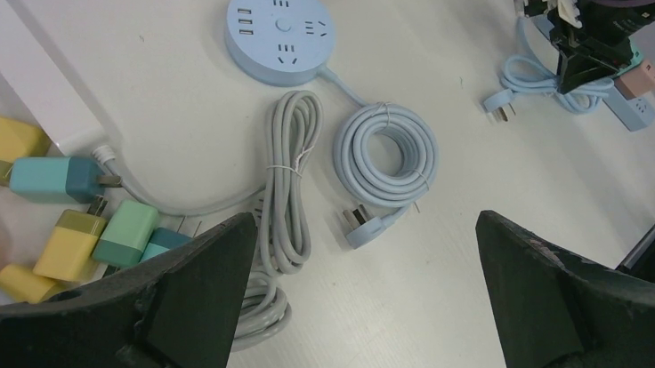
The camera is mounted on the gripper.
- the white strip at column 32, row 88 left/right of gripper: left
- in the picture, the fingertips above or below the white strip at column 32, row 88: below
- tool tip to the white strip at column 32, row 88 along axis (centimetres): 13
